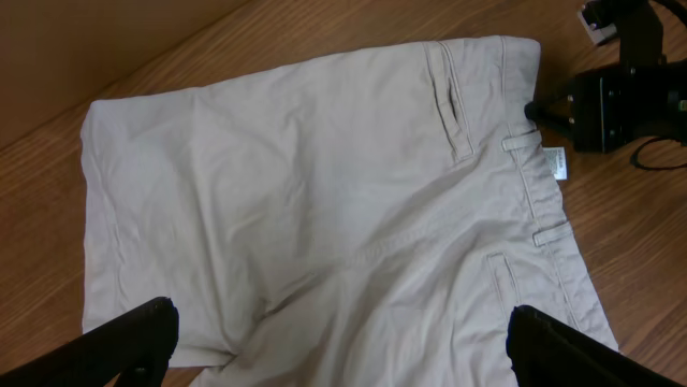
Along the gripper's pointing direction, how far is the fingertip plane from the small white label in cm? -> 30.0 centimetres
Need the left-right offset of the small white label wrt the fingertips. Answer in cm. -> Right 23.6 centimetres
